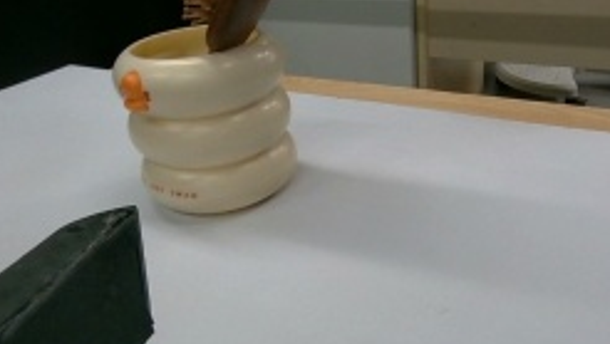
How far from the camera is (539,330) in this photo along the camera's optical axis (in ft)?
0.737

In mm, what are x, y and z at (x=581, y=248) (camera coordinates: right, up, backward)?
(145, -40, -269)

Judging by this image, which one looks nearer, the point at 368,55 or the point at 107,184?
the point at 107,184

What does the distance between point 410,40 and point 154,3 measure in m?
0.730

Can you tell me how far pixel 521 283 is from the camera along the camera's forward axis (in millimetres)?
252

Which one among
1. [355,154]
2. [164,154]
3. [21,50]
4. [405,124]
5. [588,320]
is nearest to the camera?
[588,320]

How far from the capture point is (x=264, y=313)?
0.855 feet

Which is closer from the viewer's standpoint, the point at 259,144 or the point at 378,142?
the point at 259,144

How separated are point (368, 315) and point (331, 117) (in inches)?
9.62

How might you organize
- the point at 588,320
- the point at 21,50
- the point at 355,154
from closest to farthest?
the point at 588,320
the point at 355,154
the point at 21,50

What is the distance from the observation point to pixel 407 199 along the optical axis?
1.096ft

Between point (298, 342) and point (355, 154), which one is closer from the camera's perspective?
point (298, 342)

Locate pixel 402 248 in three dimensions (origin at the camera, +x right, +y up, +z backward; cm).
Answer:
(5.4, -4.2, -29.0)

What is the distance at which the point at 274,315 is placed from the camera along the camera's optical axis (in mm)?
257

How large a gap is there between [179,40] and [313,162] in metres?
0.123

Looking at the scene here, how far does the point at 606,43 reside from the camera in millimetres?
1274

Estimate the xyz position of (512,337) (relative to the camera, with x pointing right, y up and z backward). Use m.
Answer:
(0.090, -0.072, -0.223)

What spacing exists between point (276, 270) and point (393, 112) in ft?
0.714

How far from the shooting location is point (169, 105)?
0.305m

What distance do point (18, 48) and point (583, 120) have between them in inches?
58.10

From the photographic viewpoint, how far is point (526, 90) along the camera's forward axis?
189.7cm

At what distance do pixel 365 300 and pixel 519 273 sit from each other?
79 millimetres

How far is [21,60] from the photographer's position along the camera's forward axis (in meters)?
1.506
